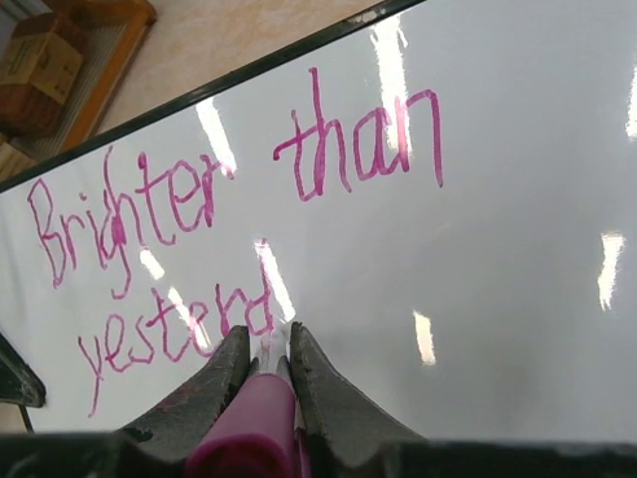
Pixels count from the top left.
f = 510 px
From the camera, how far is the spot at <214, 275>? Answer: 9.0 inches
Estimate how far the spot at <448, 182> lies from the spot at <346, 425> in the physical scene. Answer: 4.7 inches
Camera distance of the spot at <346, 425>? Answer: 3.1 inches
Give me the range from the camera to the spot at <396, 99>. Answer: 7.3 inches
